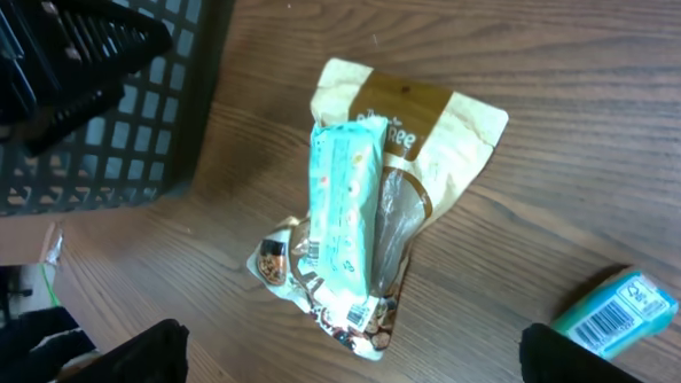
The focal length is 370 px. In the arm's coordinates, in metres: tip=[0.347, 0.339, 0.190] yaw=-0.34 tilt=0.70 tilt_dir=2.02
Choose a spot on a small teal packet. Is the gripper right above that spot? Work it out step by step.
Small teal packet: at (625, 313)
Spot straight below the gripper: (506, 264)
Gap right in the image ≈ 0.067 m
Gap up in the image ≈ -0.015 m
Image right, in the arm's axes = (cos(yaw), sin(yaw)) = (cos(-0.34), sin(-0.34)) = (0.943, -0.333)
Image up, in the arm's axes = (-sin(yaw), cos(yaw)) = (0.333, 0.943)
Move = gap right · image right + gap up · image up = 0.067 · (0.943, -0.333) + (-0.015) · (0.333, 0.943) = (0.058, -0.036) m
Goal = tip + move = (0.347, 0.339) + (0.058, -0.036) = (0.405, 0.303) m
Length of the move = √(0.058² + (-0.036)²) = 0.068 m
Lined up (within 0.02 m)? 0.068 ≥ 0.02, so no
